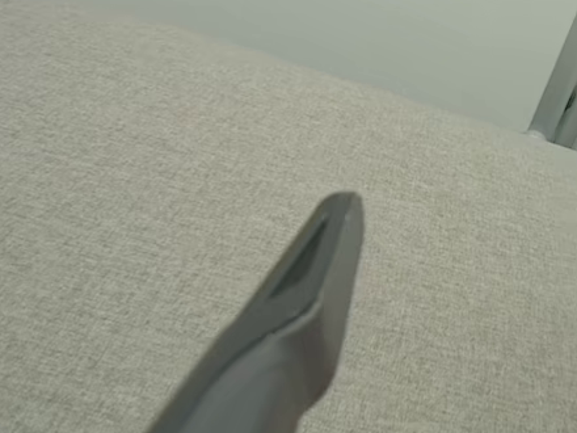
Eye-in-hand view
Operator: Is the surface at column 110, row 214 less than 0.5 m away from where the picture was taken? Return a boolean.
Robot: true
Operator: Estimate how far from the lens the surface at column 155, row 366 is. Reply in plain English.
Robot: 0.229 m, roughly.
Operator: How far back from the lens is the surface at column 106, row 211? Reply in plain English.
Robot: Roughly 0.284 m.
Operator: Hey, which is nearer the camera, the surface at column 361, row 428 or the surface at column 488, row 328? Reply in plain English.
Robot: It's the surface at column 361, row 428.
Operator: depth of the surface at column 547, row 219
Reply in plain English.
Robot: 0.325 m, roughly.
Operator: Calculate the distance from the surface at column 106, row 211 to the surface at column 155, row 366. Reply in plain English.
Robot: That's roughly 0.080 m.
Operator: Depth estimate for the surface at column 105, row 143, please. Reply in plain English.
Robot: It's roughly 0.322 m from the lens.
